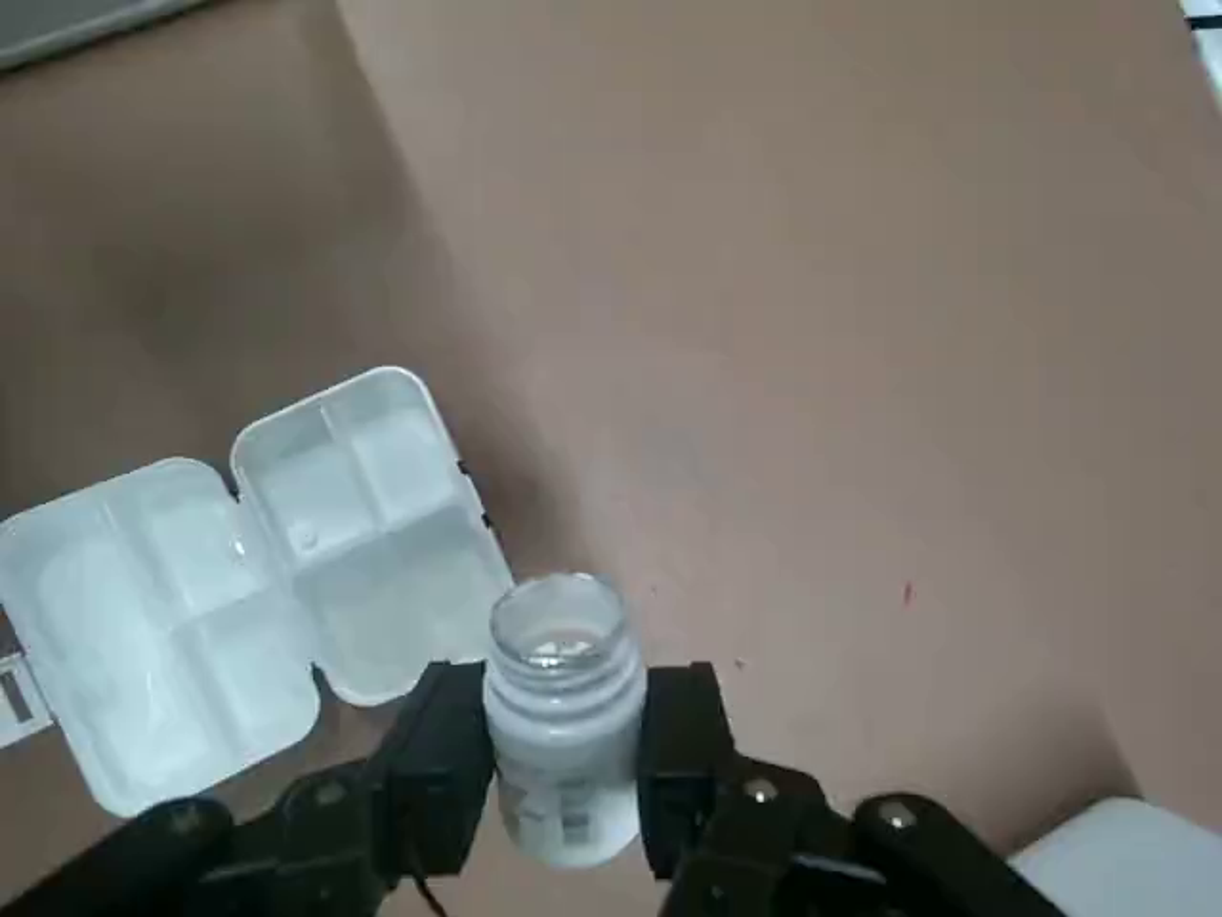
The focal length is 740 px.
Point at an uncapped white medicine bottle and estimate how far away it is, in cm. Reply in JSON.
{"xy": [556, 713], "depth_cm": 11.5}
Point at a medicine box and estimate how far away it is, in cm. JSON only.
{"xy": [251, 575], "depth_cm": 26.1}
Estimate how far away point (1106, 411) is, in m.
0.322
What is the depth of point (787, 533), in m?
0.302
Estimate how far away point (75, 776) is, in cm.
26.3
